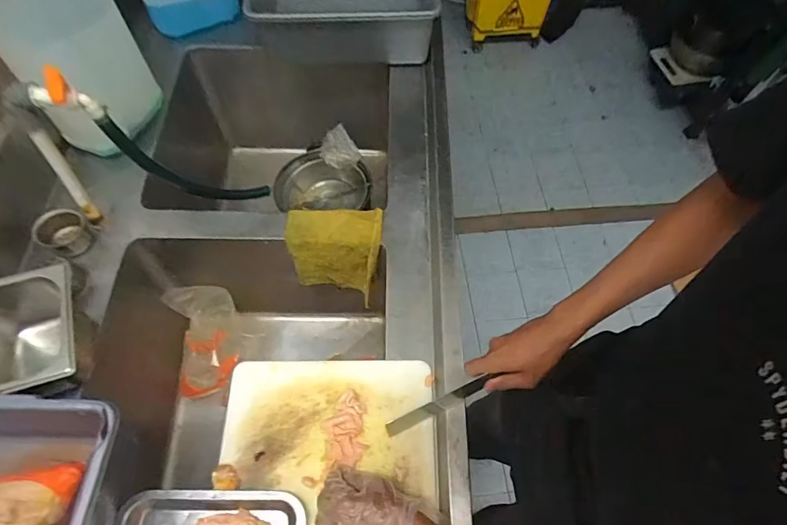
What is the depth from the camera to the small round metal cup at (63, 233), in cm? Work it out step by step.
Edge pixels: (31, 234), (95, 234)
Physical span parallel to the image plane ≈ 10.7 cm
Span in the image = 95 − 31 = 64 px
Focal length ≈ 440 px
Depth = focal length × physical span / span in the image = 440 × 10.7 / 64 = 73.6 cm
